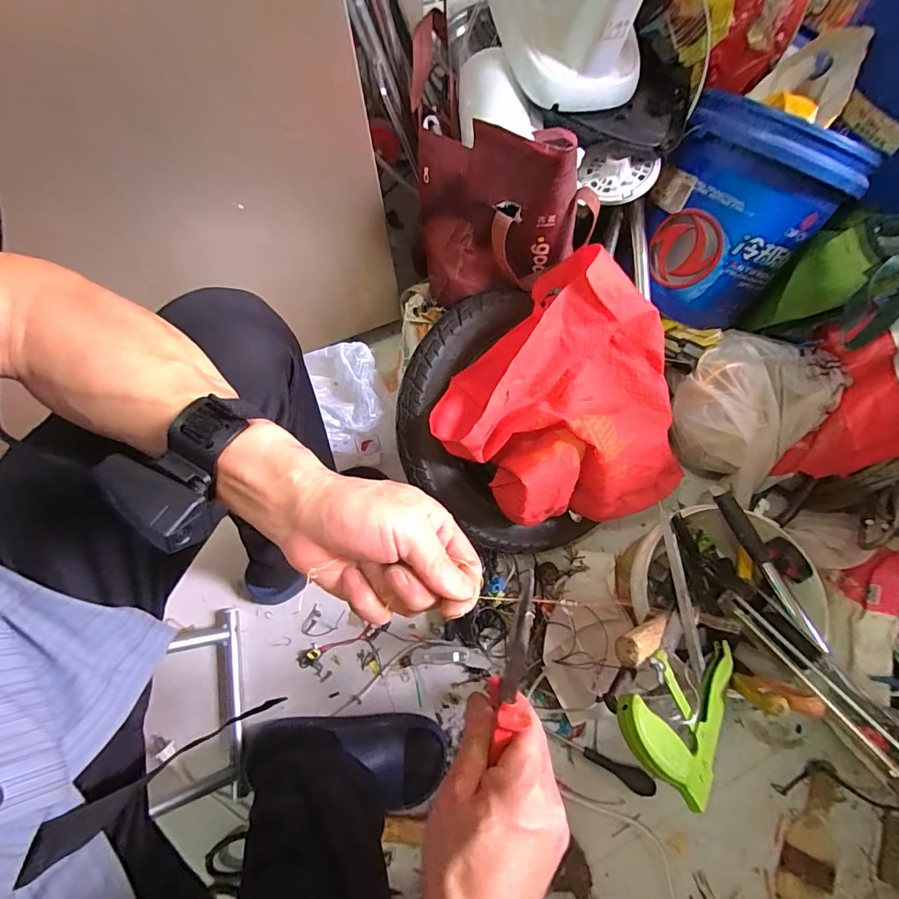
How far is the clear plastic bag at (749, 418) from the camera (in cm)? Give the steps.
Opposite edges: (809, 347), (698, 475)
Actual size ≈ 26.8 cm
Size in pixels = √((809 − 698)² + (475 − 347)²) = 169 px
Focal length ≈ 440 px
Distance from the camera = focal length × actual size ÷ size in pixels = 440 × 26.8 ÷ 169 = 69.8 cm
